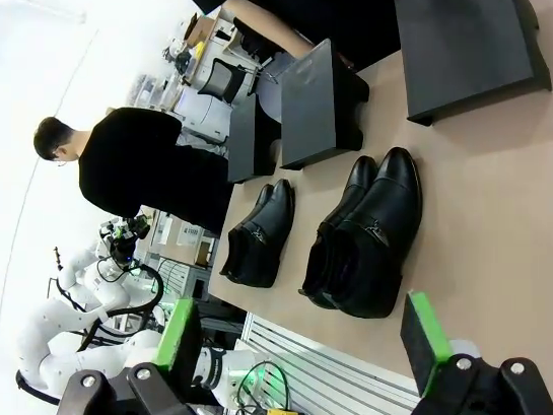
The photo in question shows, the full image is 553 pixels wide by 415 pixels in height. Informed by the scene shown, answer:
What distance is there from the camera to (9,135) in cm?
383.4

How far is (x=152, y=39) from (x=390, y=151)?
5.661 metres

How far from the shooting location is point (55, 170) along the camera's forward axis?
13.778ft

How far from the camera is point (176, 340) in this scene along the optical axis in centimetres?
11.2

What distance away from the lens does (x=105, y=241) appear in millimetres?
1108

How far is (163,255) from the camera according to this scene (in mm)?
2649

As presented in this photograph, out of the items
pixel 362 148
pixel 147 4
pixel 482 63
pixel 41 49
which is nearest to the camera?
pixel 482 63

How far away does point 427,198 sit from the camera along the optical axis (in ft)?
1.681

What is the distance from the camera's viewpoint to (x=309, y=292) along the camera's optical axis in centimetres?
53.9

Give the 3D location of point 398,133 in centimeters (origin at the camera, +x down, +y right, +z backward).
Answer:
(-13.2, 21.6, -61.8)

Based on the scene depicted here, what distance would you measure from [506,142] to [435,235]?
16.4 cm

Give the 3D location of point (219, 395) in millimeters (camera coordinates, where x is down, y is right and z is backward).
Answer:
(563, -174, -994)

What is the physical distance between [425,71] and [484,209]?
218mm

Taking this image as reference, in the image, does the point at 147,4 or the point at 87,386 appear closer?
the point at 87,386

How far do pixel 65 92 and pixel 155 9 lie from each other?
184.0cm

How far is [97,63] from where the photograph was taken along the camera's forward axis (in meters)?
4.816

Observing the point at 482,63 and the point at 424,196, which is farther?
the point at 424,196

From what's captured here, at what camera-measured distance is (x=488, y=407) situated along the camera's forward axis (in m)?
0.082

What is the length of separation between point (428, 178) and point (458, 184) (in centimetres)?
6.1

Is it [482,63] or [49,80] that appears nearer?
[482,63]

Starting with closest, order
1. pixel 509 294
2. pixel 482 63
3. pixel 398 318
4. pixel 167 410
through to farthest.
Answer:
1. pixel 167 410
2. pixel 509 294
3. pixel 482 63
4. pixel 398 318

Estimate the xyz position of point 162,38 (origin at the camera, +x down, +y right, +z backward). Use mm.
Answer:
(-2675, -1817, -5195)

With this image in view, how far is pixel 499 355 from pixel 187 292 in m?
1.880
